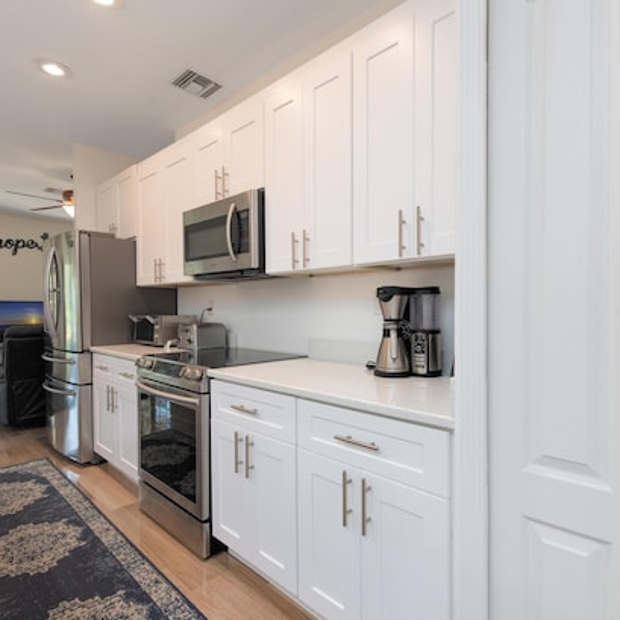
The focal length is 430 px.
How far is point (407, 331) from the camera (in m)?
1.784
